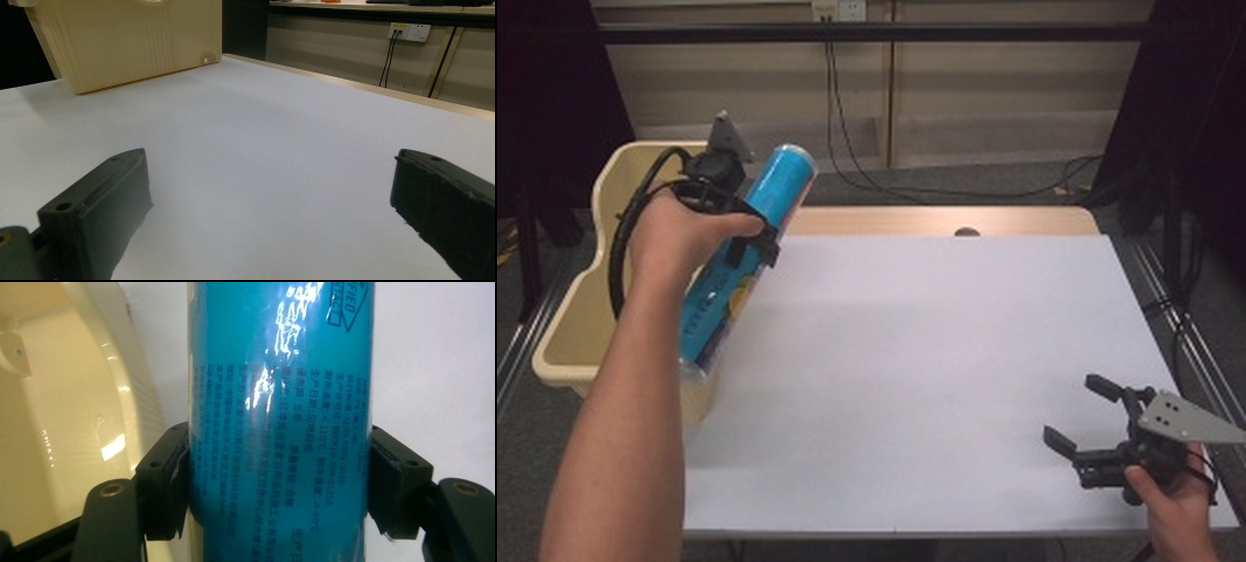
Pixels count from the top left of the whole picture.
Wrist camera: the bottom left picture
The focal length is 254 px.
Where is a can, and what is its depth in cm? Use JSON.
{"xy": [280, 422], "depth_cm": 6.3}
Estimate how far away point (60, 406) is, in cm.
29.3
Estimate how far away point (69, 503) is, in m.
0.29
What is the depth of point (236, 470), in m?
0.07
